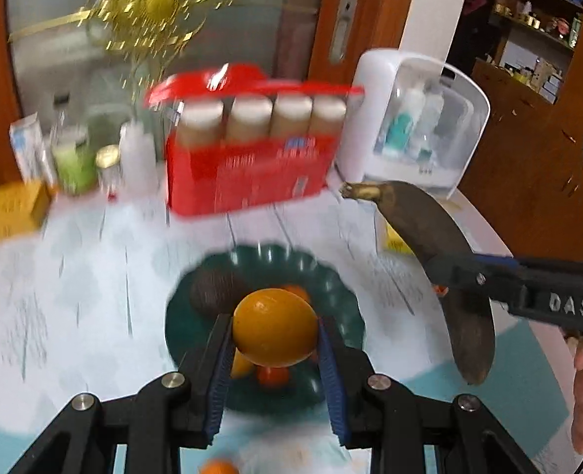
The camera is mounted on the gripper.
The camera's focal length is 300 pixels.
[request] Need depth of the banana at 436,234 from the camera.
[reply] Close to 17 cm.
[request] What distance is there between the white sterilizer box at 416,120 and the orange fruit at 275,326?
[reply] That's roughly 57 cm.
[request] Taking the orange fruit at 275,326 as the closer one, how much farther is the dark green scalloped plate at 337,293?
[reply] 30 cm more distance.
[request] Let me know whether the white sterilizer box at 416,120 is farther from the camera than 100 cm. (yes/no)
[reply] No
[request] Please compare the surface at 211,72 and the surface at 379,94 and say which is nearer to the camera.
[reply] The surface at 211,72, by the look of it.
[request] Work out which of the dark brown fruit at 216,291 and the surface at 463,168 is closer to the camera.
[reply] The dark brown fruit at 216,291 is closest.
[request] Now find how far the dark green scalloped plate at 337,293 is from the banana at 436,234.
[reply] Somewhere around 24 cm.
